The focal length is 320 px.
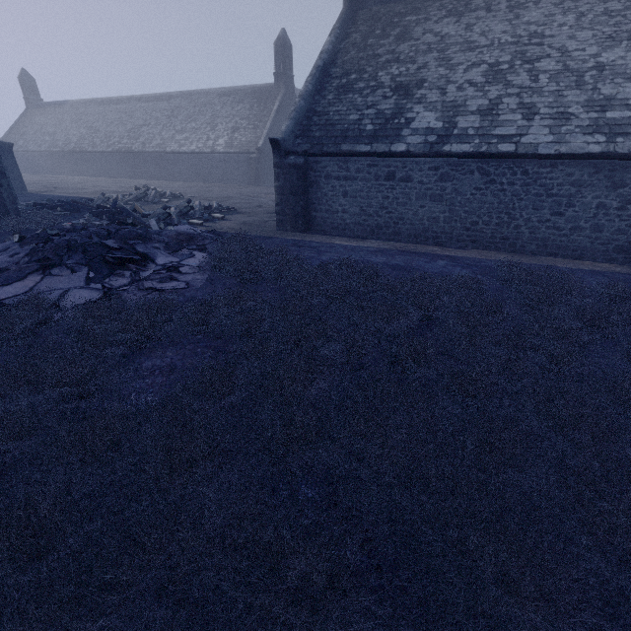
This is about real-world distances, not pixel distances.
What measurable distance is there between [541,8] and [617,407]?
557 inches

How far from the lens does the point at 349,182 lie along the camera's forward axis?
11242mm

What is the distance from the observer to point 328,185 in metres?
11.6

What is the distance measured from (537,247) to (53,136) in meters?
55.6

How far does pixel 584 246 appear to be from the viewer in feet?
30.5

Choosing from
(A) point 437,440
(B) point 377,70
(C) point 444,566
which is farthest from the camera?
(B) point 377,70

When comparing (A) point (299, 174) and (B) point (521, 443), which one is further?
(A) point (299, 174)

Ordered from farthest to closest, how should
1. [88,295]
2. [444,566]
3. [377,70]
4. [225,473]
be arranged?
1. [377,70]
2. [88,295]
3. [225,473]
4. [444,566]

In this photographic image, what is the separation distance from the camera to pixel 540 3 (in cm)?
1073

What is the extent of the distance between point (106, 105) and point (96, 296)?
48.9 meters

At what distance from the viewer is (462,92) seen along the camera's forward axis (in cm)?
1022

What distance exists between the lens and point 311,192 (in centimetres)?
1196

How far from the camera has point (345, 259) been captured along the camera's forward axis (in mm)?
8031

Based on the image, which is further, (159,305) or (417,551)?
(159,305)

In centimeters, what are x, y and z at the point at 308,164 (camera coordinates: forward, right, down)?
(1155, -27, -554)

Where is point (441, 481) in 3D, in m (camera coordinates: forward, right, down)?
(2.71, 1.08, 1.43)

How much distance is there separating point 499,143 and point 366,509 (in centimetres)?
1049

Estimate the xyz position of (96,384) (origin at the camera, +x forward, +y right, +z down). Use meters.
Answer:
(4.15, -2.89, 0.90)

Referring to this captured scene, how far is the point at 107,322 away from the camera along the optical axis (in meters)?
5.38

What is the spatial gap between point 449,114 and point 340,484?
11435 millimetres

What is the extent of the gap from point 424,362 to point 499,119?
9143 mm

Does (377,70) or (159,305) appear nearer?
(159,305)

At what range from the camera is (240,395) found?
12.2ft
